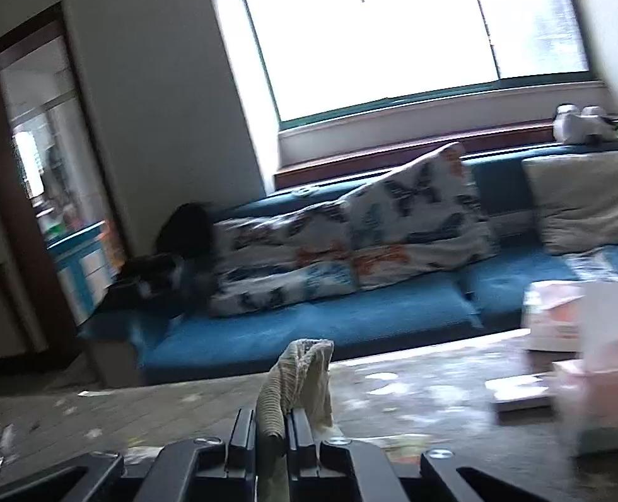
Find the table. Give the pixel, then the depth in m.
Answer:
(426, 405), 0.474 m

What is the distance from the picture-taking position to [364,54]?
2.671 metres

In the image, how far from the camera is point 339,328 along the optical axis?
148.8 centimetres

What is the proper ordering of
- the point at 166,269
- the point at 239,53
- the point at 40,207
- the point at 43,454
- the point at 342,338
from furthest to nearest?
the point at 40,207
the point at 239,53
the point at 166,269
the point at 342,338
the point at 43,454

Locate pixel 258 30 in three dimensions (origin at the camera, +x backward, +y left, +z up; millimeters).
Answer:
(-2684, 288, 1382)

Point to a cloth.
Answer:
[300, 380]

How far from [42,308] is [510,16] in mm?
3427

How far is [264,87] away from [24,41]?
1.468 metres

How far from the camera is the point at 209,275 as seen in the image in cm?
201.1

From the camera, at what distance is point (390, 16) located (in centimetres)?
257.7

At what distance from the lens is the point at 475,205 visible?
1839mm

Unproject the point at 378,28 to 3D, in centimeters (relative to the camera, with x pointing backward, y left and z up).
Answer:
(-261.1, -44.0, 136.0)

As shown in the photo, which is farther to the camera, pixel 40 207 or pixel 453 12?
pixel 40 207

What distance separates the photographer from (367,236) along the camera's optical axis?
1907mm

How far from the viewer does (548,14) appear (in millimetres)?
2420

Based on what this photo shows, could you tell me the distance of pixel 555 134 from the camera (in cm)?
198.2

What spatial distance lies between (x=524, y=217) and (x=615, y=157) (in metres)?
0.525

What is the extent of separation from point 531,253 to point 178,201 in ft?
5.316

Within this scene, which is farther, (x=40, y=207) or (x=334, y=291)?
(x=40, y=207)
